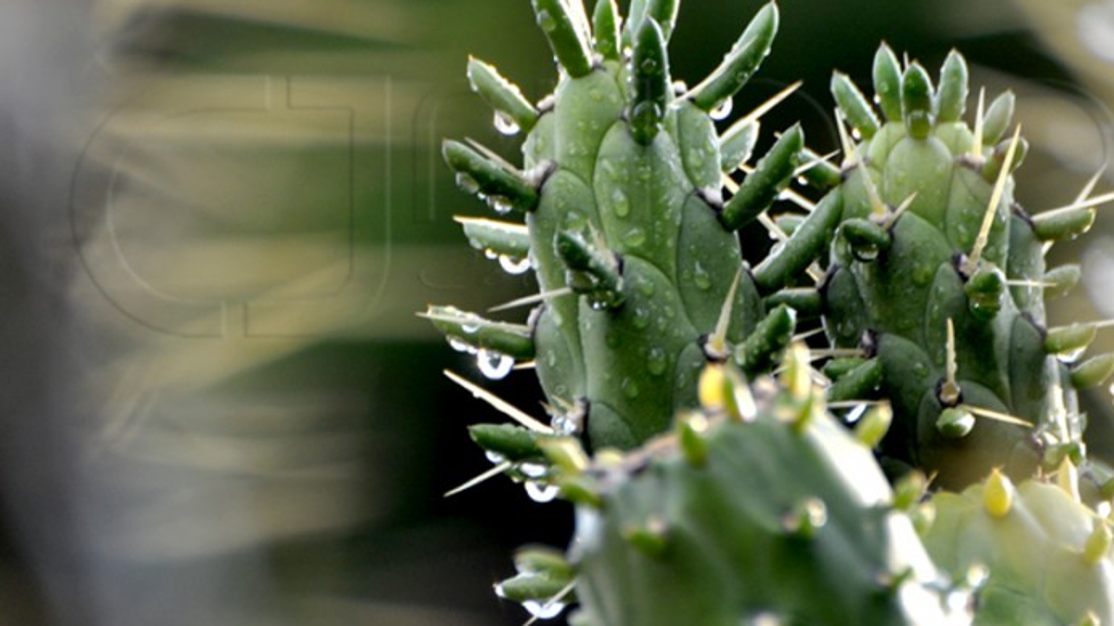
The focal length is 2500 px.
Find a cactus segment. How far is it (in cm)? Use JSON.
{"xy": [950, 279], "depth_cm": 33.0}
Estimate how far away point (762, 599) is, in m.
0.278
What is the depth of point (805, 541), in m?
0.278
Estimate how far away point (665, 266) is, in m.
0.321
